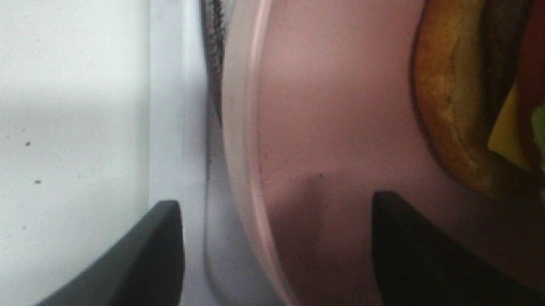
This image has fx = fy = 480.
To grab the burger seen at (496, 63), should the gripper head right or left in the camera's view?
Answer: right
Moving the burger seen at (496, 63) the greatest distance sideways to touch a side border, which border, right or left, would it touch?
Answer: left
